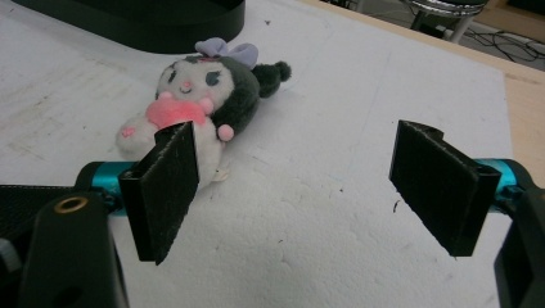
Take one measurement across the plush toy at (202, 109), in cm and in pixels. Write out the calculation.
Physical size ≈ 6.1 cm
Edge pixels: (159, 81), (239, 133)
Size in pixels = √((239 - 159)² + (133 - 81)²) = 95 px
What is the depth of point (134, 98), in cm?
22.5
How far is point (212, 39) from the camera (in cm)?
20.4
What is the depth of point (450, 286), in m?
0.157
